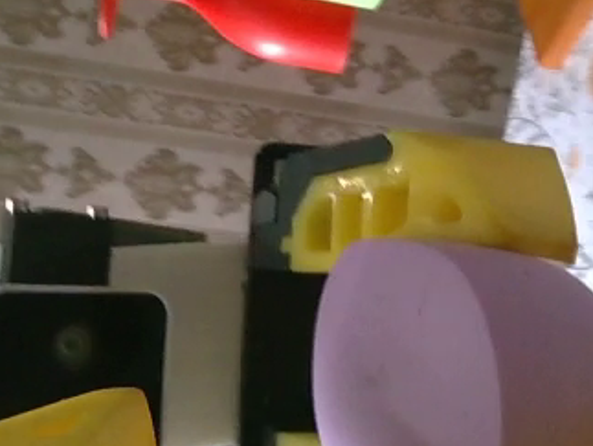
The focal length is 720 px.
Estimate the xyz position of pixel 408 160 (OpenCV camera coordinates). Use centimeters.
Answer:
(2.0, -1.1, 12.5)

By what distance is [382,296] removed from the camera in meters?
0.100

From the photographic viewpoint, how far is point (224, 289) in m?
0.189

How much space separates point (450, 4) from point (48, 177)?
409mm

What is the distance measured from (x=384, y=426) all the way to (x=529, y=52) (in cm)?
55.7

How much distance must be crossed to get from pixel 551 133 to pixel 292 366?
42.4cm

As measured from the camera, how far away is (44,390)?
151 millimetres

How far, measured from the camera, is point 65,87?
0.659 meters

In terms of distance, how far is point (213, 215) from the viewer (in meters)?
0.702

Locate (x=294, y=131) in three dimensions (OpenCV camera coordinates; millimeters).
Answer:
(-1, -89, 688)

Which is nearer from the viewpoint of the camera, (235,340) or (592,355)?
(592,355)

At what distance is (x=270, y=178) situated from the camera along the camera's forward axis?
189 mm

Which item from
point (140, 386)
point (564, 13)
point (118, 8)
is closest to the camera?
point (140, 386)

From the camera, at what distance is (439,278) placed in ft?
0.294

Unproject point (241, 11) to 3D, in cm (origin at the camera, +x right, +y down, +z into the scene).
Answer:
(-3.8, -14.5, 48.9)

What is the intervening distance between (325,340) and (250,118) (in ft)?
1.914

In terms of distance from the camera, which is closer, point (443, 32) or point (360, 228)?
point (360, 228)

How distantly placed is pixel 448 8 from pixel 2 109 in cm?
42.1

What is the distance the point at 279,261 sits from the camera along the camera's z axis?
161 mm

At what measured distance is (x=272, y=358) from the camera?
0.569ft

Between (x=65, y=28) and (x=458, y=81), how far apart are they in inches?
14.49

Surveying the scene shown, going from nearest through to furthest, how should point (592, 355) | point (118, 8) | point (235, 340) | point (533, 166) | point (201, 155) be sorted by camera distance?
point (592, 355) → point (533, 166) → point (235, 340) → point (118, 8) → point (201, 155)

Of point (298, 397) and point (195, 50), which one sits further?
point (195, 50)
